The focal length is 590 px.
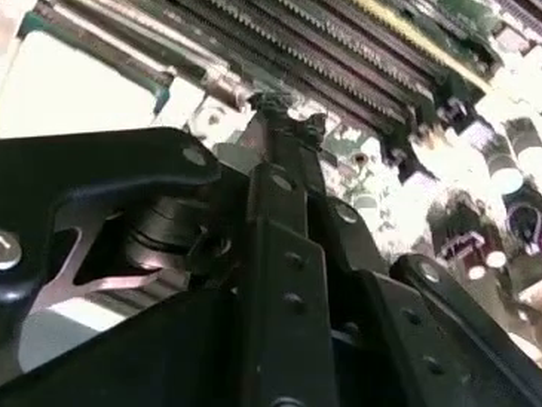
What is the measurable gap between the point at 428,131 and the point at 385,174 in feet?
0.099

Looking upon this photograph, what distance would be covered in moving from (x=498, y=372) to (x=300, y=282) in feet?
0.124

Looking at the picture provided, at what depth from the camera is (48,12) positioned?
0.474 ft

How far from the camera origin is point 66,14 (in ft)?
0.476

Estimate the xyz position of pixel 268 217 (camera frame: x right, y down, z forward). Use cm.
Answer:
(-0.1, 0.2, 10.3)

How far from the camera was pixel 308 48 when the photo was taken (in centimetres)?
15.0

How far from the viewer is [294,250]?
0.096 meters

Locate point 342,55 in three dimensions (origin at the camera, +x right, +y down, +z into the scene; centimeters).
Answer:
(1.8, -3.8, 15.1)

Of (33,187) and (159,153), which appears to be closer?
(33,187)

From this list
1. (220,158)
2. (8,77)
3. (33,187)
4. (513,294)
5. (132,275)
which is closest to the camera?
(33,187)

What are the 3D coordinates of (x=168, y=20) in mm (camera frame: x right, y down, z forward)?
(-26, -47, 148)

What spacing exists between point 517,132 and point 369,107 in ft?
0.139

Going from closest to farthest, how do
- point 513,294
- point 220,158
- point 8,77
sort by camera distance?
point 220,158
point 8,77
point 513,294

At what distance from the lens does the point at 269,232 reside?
96 mm

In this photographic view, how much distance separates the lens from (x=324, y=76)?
6.17 inches

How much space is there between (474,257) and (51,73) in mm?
138

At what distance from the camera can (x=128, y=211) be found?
10.4 centimetres

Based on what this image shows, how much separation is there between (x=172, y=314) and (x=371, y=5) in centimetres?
9.7

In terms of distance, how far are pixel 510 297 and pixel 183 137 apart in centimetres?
13.0

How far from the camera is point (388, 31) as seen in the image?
5.73 inches

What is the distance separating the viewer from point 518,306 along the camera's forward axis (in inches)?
7.59

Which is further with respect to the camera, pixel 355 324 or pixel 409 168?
pixel 409 168

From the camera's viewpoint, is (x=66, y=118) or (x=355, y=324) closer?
(x=355, y=324)
